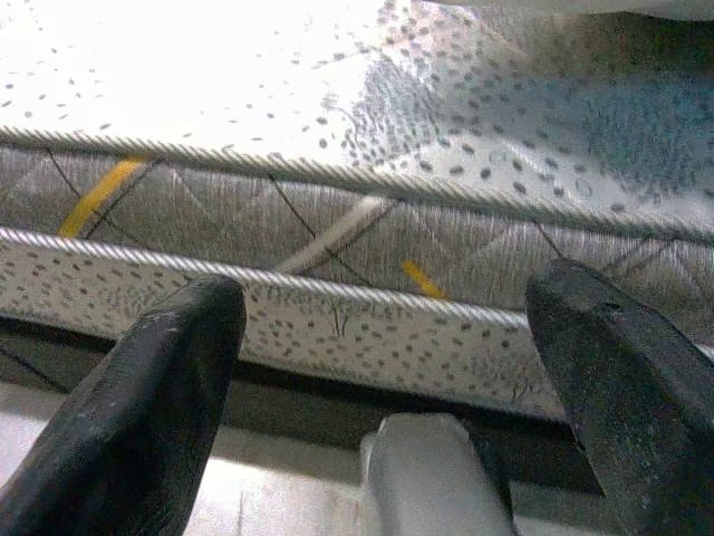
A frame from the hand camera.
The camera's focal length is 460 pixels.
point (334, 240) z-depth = 24.5cm
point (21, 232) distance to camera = 28.3cm
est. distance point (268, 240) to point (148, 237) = 7.5cm
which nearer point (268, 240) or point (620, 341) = point (620, 341)
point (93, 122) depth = 25.3cm
